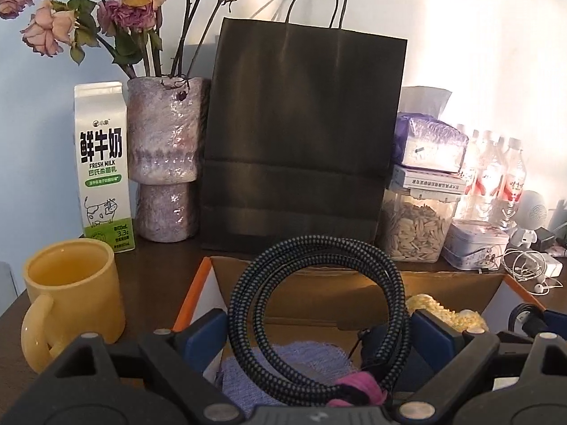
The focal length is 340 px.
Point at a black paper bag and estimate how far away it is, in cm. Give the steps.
Location: (300, 135)
Edges: (206, 131), (391, 153)
Apparent span = √((391 − 206)² + (153 − 131)²) = 186 px
Actual span ≈ 25.4 cm
Distance from the camera = focal length × actual span ÷ apparent span = 340 × 25.4 ÷ 186 = 46.4 cm
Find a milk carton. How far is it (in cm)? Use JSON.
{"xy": [105, 166], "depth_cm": 36.2}
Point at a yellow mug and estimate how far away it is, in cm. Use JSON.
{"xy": [71, 301], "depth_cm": 21.2}
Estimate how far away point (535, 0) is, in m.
0.465
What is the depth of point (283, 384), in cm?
12.0
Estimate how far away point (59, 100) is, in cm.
44.9
